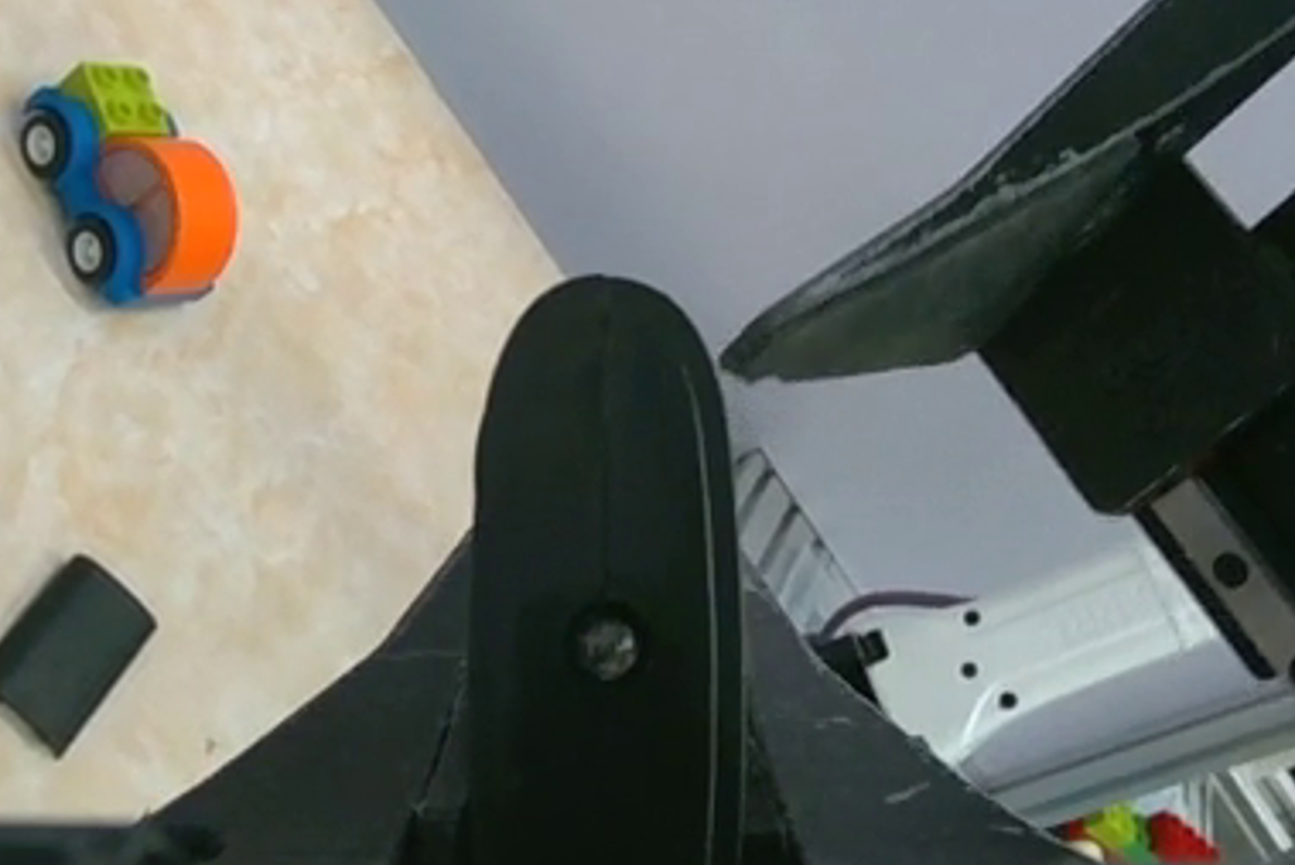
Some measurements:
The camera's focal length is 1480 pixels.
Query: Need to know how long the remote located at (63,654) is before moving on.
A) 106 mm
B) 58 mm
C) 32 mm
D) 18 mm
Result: B
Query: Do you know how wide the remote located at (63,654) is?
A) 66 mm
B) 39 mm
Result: B
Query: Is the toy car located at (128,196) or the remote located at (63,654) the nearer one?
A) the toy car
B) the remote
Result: B
